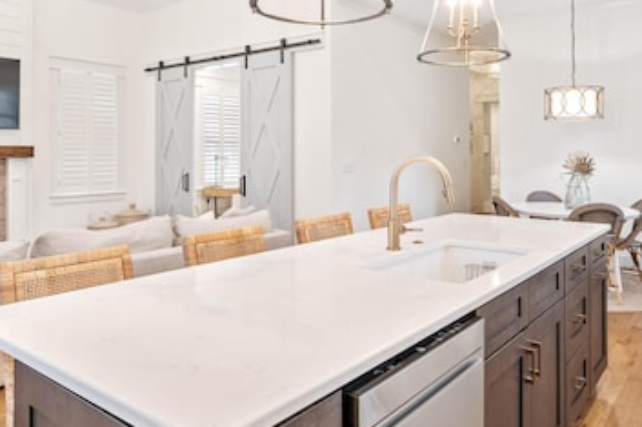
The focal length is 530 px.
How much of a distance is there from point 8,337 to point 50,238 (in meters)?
1.83

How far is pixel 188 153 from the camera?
677 cm

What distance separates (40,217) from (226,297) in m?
5.51

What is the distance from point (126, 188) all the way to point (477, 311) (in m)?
6.51

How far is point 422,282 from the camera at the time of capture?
1.71m

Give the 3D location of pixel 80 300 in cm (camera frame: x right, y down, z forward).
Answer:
(-68, 24, 160)

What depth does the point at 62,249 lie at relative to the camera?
294cm

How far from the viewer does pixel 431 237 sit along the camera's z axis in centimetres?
260

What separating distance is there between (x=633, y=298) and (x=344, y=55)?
3.54 m

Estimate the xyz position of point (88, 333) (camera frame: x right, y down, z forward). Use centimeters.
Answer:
(-54, 27, 132)

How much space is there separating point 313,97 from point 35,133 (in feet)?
10.8

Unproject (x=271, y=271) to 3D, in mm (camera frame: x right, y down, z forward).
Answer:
(-170, 197, 1932)

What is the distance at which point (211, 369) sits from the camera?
1.09 metres

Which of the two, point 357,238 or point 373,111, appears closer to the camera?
point 357,238

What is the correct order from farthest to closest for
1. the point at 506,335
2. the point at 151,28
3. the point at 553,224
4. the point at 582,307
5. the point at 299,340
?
the point at 151,28 > the point at 553,224 > the point at 582,307 > the point at 506,335 > the point at 299,340

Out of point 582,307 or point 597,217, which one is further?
point 597,217

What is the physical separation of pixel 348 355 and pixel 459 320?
19.2 inches

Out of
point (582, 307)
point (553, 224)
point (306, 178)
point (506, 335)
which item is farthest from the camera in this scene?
point (306, 178)

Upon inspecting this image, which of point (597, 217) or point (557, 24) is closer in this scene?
point (597, 217)

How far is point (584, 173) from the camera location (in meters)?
5.01

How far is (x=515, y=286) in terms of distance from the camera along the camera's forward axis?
70.6 inches

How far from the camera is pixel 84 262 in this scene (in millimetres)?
1942

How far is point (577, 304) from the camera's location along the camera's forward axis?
2441mm
